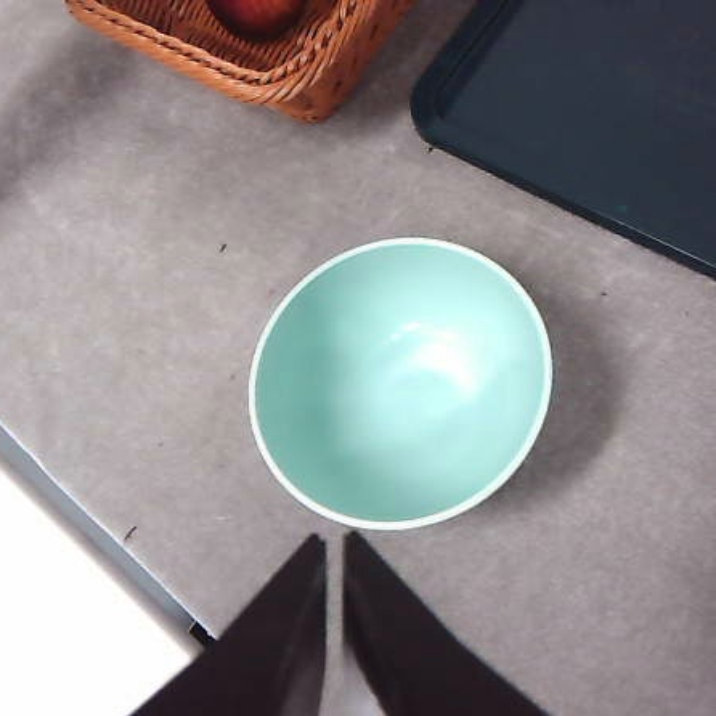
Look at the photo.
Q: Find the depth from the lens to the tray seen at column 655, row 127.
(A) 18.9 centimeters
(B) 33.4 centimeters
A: (B)
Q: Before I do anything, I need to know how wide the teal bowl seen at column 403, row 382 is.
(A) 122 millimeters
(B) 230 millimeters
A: (A)
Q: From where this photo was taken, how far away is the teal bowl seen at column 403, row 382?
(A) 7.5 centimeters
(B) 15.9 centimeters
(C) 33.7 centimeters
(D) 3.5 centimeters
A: (C)
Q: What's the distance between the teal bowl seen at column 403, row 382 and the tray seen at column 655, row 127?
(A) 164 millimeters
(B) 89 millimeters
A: (A)
